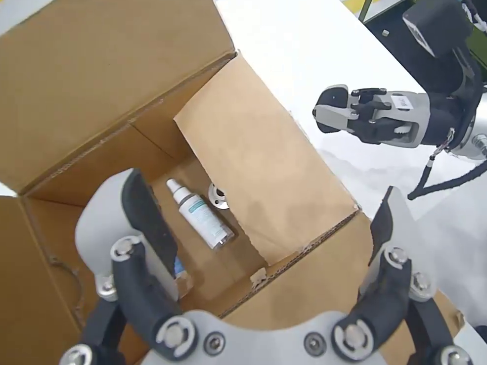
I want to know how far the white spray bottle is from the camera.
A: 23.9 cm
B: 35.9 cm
B

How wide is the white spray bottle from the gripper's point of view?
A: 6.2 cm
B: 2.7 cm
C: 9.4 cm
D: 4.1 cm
D

